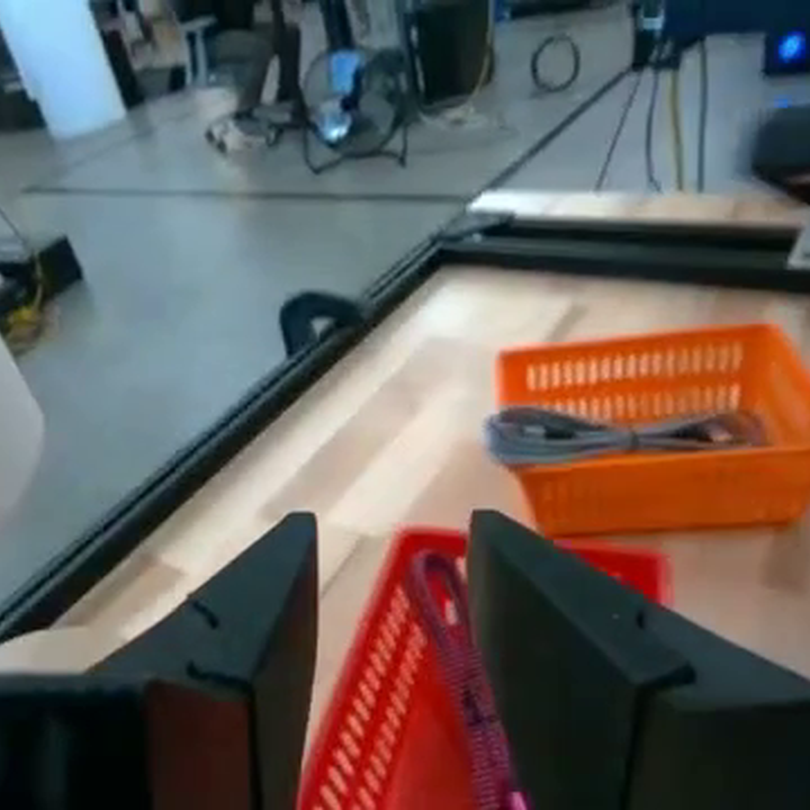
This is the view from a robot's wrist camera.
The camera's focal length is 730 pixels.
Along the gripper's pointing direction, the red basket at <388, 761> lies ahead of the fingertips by 0.13m.
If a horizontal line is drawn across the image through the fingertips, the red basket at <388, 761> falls below it.
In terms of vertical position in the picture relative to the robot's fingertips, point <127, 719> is further down.
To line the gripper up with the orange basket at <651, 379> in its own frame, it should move 0.18m to the right and 0.07m down.
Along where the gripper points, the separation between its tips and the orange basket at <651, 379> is 0.30m.
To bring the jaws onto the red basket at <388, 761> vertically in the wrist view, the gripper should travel 0.17m down.
